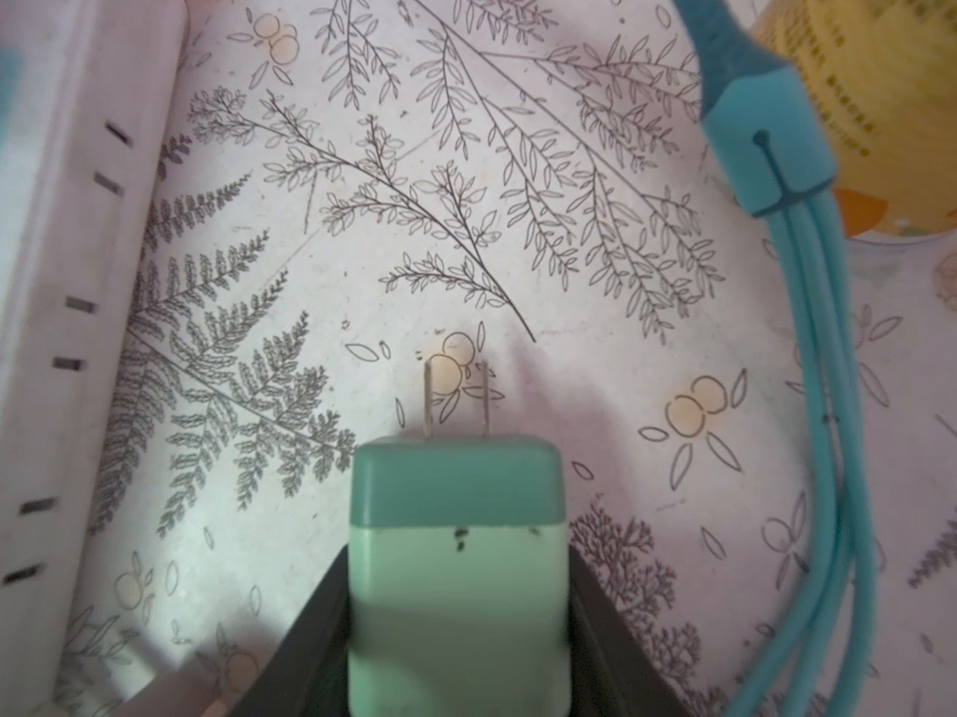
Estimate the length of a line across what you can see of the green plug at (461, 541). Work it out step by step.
True size: about 4.0 cm
Edge pixels: (348, 541), (568, 541)
Size in the image = 568 - 348 = 220 px
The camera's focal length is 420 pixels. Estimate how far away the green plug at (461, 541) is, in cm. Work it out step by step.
Distance = focal length * true size / size in the image = 420 * 4.0 / 220 = 7.6 cm
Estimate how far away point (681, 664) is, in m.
0.10
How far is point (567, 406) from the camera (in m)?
0.11
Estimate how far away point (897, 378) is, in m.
0.10
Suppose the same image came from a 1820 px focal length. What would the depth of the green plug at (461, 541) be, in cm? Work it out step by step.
Distance = focal length * true size / size in the image = 1820 * 4.0 / 220 = 33.1 cm
